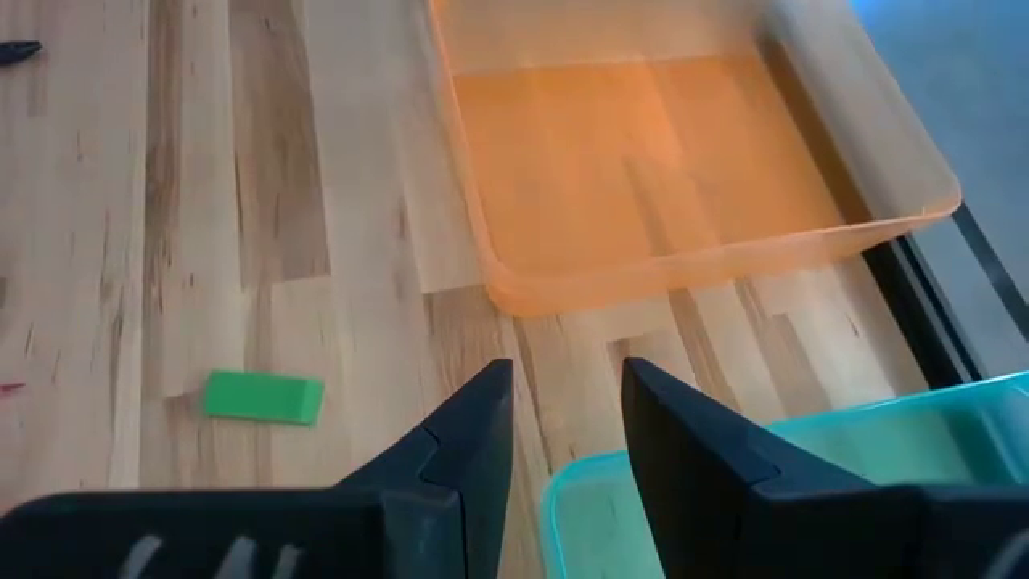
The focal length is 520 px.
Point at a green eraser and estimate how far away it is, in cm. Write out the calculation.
Pixel: (261, 396)
Opposite edges: (202, 391), (320, 402)
Size in the image = sqrt((320 - 202)**2 + (402 - 391)**2) = 119 px
Physical size ~ 5.2 cm
Distance from the camera = focal length * physical size / size in the image = 520 * 5.2 / 119 = 22.7 cm
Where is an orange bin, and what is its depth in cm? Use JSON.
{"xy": [676, 161], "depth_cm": 33.8}
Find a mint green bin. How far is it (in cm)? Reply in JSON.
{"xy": [885, 446], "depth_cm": 28.3}
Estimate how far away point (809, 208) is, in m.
0.340
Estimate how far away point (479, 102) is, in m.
0.331
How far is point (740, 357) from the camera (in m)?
0.292
